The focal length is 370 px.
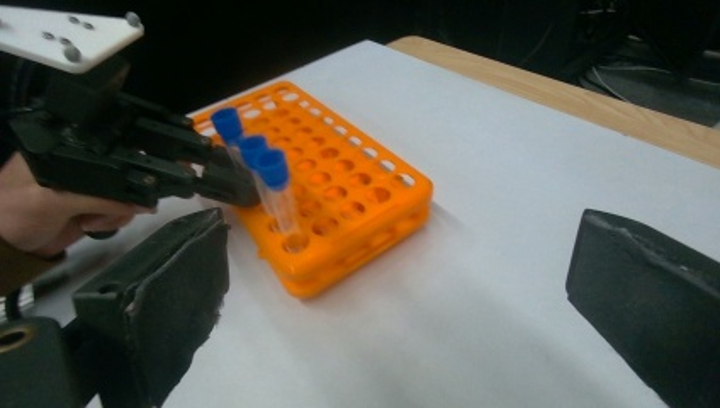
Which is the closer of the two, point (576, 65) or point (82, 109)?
point (82, 109)

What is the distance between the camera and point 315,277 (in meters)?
0.244

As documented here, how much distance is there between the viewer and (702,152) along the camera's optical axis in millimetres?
355

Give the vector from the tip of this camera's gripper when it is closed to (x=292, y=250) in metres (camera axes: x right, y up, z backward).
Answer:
(-0.051, -0.024, -0.123)

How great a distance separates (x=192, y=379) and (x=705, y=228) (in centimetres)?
37.3

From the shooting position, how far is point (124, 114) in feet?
0.788

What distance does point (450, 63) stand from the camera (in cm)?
55.0

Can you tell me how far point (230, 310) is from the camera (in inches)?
10.43

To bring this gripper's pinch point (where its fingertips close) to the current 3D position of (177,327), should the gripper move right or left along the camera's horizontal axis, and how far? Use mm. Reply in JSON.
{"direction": "left", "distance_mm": 43}

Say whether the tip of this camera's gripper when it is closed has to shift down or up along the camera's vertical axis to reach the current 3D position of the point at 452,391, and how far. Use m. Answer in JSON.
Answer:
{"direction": "down", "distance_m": 0.101}

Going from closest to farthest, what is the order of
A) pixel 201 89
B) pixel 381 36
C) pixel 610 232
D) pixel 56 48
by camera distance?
1. pixel 610 232
2. pixel 56 48
3. pixel 201 89
4. pixel 381 36

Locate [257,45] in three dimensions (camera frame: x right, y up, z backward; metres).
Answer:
(-0.312, 0.484, -1.127)

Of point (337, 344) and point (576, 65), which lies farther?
point (576, 65)

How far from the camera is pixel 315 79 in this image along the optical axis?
520 millimetres

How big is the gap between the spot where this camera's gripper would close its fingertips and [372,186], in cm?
15.9

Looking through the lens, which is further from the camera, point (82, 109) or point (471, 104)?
point (471, 104)

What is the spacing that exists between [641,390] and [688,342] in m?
0.188

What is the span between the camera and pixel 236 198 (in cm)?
24.8

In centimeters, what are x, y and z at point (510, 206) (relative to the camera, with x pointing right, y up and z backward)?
(12.5, -0.3, -30.6)

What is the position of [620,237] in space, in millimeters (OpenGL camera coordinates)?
(52, -7, -73)

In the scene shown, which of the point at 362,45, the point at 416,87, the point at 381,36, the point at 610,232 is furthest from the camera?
the point at 381,36

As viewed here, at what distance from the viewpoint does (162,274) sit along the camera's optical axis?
0.211ft

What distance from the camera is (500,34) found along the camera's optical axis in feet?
4.623

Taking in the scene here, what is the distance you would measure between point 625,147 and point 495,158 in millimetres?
120

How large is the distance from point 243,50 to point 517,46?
1010 millimetres

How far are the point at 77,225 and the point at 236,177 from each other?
0.386 feet

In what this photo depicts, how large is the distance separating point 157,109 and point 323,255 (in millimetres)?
159
